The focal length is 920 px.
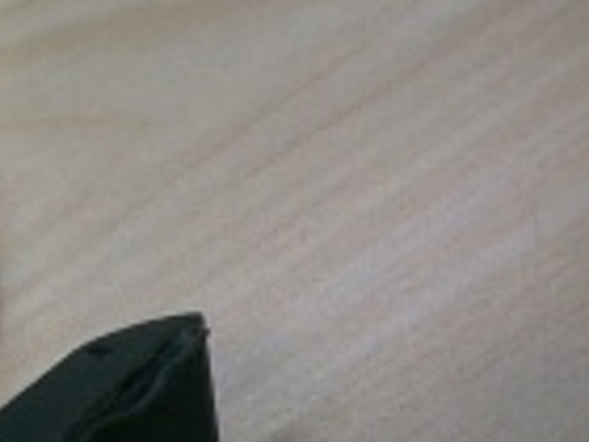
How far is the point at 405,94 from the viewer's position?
13.4 cm

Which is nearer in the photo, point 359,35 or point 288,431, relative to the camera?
point 288,431

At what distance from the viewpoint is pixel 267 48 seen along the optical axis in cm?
14.4

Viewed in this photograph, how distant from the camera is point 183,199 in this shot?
133 millimetres

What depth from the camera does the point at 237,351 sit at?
0.12 meters

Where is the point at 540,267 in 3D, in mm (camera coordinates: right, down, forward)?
(31, 6, 115)

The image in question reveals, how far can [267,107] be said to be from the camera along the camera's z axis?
138mm

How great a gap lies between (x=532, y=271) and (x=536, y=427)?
2.1cm

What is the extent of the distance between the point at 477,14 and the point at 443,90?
15mm

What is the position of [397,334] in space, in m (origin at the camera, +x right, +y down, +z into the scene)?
(0.013, 0.014, 0.115)

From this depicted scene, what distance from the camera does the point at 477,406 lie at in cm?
10.7

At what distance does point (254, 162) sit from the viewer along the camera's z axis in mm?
134

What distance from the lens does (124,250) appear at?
0.428 feet

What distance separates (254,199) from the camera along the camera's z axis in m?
0.13

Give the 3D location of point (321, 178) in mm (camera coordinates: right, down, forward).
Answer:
(4, -6, 130)

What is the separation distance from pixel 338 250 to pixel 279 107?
26mm

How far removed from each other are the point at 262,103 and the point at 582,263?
5.2 centimetres

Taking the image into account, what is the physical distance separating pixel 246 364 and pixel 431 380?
0.02 meters

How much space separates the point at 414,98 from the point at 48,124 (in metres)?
0.05
